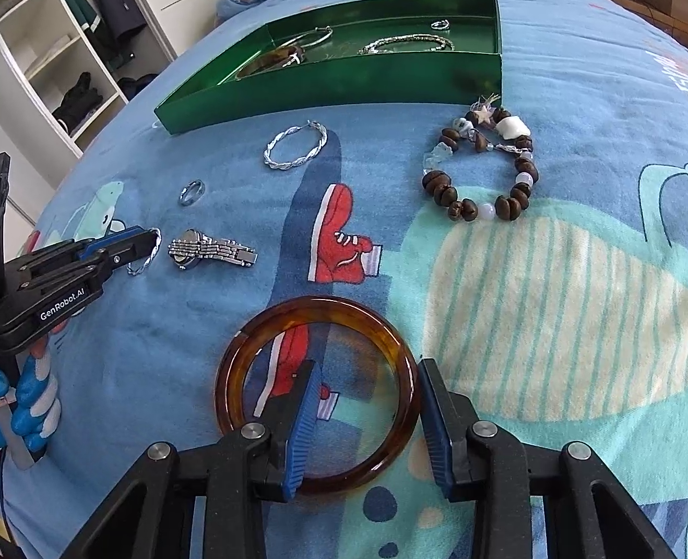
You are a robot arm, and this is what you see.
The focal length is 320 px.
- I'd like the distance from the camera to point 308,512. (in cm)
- 9.1 centimetres
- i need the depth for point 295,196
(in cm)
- 15.7 centimetres
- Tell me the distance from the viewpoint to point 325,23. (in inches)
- 12.2 inches
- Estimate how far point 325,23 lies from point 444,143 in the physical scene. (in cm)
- 31.9 centimetres
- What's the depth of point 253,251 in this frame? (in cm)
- 15.1 centimetres
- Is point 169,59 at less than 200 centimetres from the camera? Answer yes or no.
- Yes
